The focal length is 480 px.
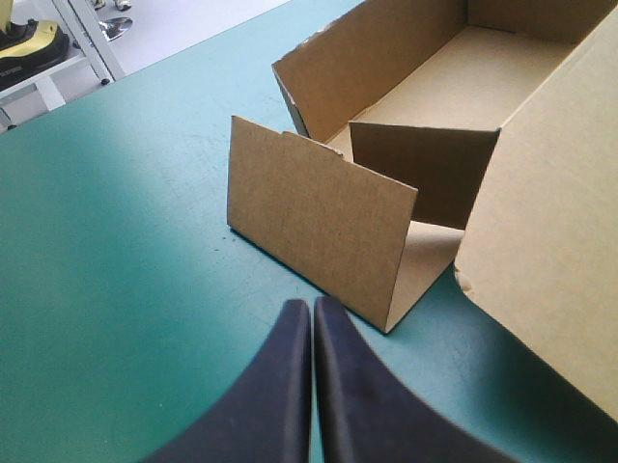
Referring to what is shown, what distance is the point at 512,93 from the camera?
0.462 meters

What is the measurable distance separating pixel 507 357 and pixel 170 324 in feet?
0.750

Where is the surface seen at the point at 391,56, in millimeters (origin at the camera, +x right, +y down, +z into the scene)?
(88, -155, 490)

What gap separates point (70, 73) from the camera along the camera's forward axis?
3.084m

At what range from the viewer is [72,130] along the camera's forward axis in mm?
628

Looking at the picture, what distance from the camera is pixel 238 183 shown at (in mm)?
384

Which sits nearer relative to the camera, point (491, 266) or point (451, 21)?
point (491, 266)

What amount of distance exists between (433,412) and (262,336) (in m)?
0.268

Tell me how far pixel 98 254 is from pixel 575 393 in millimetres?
377

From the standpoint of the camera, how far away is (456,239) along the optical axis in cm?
34.8

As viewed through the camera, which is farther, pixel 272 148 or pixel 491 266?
pixel 272 148

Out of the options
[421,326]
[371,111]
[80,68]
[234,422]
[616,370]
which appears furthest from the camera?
[80,68]

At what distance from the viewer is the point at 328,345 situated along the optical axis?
0.092 meters

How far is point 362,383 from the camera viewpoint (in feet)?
0.257

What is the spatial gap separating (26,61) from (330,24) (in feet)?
11.058

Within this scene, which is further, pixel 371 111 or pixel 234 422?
pixel 371 111

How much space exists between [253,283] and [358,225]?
10.8 centimetres

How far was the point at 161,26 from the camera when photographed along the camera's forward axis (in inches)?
137.65

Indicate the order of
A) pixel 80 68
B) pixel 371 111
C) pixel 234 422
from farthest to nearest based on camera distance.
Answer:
pixel 80 68, pixel 371 111, pixel 234 422

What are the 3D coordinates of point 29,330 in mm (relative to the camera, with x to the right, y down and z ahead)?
(-219, 98, 383)

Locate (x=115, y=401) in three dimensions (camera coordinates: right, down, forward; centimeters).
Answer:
(-12.5, 12.8, 31.7)

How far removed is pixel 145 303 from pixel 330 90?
247 mm

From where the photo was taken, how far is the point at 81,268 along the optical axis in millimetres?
423
